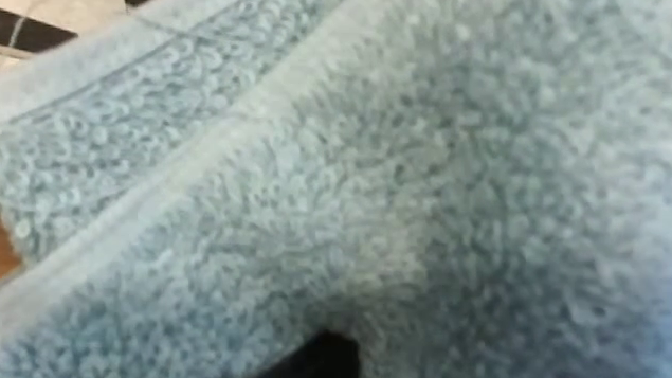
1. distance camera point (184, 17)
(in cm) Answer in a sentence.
Point (184, 17) lies at roughly 14.0 cm from the camera.
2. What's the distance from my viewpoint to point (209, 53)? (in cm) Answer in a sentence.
From the viewpoint of this photo, point (209, 53) is 14.1 cm away.
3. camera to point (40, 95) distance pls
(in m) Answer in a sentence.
Point (40, 95) is at a depth of 0.142 m.
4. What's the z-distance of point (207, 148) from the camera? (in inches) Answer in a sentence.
The estimated depth of point (207, 148) from the camera is 5.6 in.
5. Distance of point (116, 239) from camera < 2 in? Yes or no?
no
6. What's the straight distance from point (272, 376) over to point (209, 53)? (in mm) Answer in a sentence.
The direct distance between point (272, 376) and point (209, 53) works out to 58 mm.
